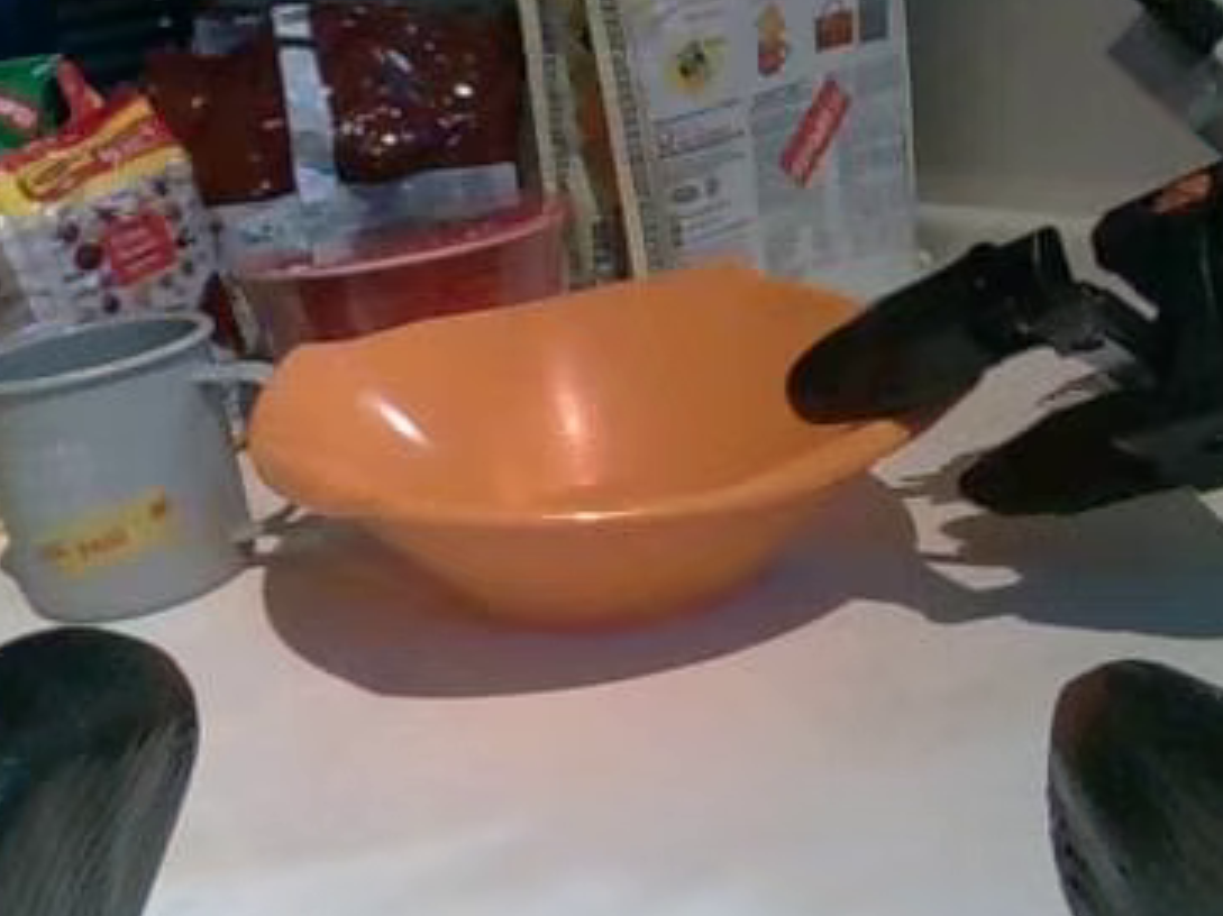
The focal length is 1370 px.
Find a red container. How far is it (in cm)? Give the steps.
Location: (500, 257)
Edge pixels: (255, 311), (561, 244)
Span in the image = sqrt((561 - 255)^2 + (311 - 244)^2) = 313 px
Physical span ≈ 11.2 cm
Distance = focal length * physical span / span in the image = 1370 * 11.2 / 313 = 49.0 cm
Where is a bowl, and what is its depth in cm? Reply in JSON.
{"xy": [598, 456], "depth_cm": 42.1}
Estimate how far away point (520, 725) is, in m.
0.32
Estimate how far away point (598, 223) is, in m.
0.55
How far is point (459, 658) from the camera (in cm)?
35.6
